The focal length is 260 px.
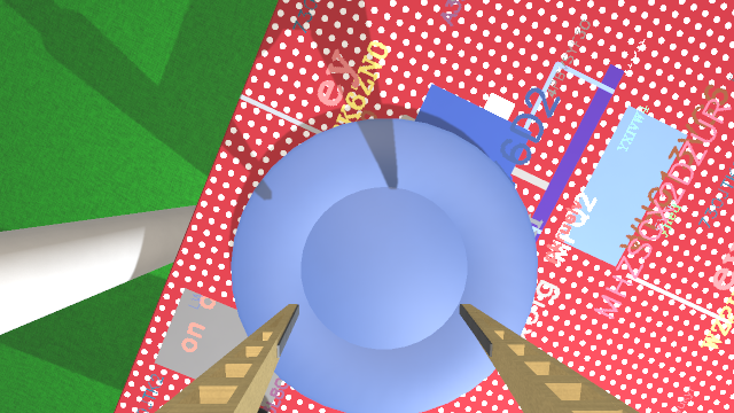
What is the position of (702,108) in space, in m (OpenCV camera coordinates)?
(0.271, -0.079, 0.211)

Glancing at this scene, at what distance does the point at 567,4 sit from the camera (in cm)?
20.2

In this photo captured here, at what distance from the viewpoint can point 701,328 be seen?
22.8 centimetres

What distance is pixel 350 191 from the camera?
208mm

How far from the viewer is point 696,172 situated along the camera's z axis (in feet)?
0.71

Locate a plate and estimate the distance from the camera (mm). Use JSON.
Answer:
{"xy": [384, 264], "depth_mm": 215}

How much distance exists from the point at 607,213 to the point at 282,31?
301mm

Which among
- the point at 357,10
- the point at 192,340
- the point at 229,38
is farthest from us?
the point at 229,38

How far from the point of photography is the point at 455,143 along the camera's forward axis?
19.5 centimetres

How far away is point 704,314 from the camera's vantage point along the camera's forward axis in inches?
8.94

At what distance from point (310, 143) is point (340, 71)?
64 mm

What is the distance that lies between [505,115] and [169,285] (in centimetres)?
30.9

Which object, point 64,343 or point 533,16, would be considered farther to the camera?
point 64,343

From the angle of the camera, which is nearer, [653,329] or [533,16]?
[533,16]

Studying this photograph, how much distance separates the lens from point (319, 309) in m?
0.22

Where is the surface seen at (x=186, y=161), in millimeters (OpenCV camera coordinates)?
(-622, -156, 896)

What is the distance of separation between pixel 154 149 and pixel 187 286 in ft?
3.03

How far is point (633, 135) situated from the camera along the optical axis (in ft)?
0.69
